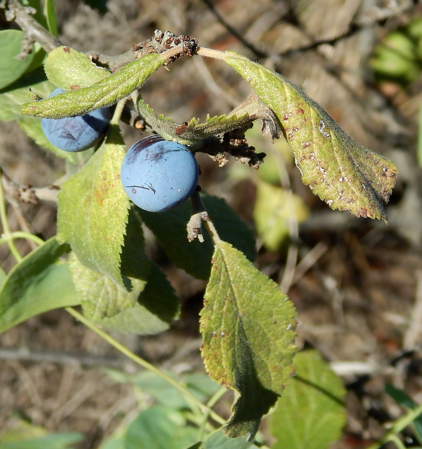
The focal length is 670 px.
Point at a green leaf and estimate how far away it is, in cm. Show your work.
Pixel: (246, 336)
Edges: (230, 244), (255, 433)
Size in the image = sqrt((255 - 230)**2 + (433 - 244)**2) = 191 px
Real size ~ 3.3 cm
Distance = focal length * real size / size in the image = 670 * 3.3 / 191 = 11.6 cm
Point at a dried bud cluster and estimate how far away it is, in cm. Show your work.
Pixel: (233, 149)
Edges: (203, 143), (264, 156)
Size in the image = sqrt((264 - 203)**2 + (156 - 143)**2) = 62 px
Real size ~ 1.0 cm
Distance = focal length * real size / size in the image = 670 * 1.0 / 62 = 10.8 cm
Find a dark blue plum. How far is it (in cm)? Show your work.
Pixel: (159, 173)
Edges: (121, 171), (197, 176)
Size in the image = sqrt((197 - 121)**2 + (176 - 171)**2) = 76 px
Real size ~ 1.2 cm
Distance = focal length * real size / size in the image = 670 * 1.2 / 76 = 10.6 cm
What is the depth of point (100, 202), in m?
0.109
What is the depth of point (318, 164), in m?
0.097
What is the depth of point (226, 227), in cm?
14.7
